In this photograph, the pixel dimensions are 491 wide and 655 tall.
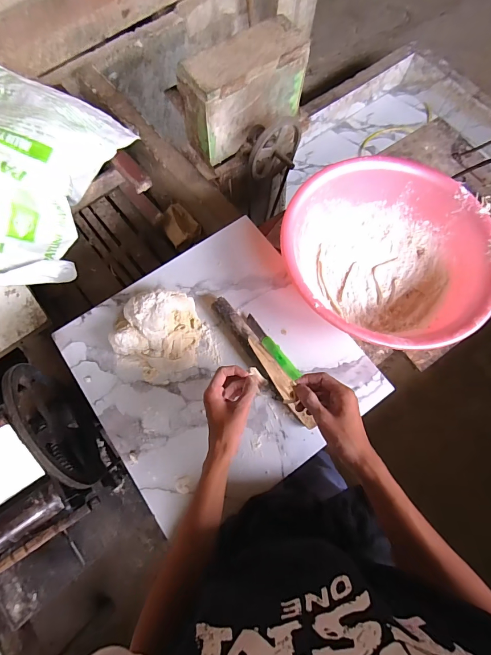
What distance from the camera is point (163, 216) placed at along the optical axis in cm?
116.8

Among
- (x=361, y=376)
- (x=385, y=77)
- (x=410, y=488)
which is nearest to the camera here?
(x=361, y=376)

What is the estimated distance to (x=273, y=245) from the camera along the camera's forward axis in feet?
2.466

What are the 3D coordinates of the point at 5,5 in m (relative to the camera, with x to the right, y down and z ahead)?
(-0.745, -0.999, 1.054)

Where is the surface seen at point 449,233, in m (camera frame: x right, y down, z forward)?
(0.439, -0.203, 0.732)

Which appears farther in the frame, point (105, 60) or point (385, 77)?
point (385, 77)

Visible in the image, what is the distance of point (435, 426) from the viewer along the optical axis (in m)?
1.678

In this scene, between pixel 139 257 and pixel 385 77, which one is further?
pixel 385 77

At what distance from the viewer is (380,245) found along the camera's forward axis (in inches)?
30.35

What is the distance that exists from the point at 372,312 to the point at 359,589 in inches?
20.42

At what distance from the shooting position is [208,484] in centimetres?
43.8

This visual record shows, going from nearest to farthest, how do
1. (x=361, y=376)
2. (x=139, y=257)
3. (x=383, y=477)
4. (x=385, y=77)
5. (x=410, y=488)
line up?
(x=383, y=477)
(x=361, y=376)
(x=139, y=257)
(x=410, y=488)
(x=385, y=77)

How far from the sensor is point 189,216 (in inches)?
46.76

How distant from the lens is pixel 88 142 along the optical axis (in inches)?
37.21

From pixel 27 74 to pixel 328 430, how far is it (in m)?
1.553

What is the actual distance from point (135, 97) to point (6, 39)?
0.477 metres

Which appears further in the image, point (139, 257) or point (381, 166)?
point (139, 257)

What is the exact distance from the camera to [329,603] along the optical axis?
0.305 metres

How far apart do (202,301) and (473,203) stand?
580 millimetres

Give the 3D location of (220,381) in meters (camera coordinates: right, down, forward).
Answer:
(-0.037, 0.081, 0.506)

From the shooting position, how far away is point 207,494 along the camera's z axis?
0.434m

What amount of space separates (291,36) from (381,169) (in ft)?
1.560

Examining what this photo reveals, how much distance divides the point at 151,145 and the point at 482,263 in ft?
3.310
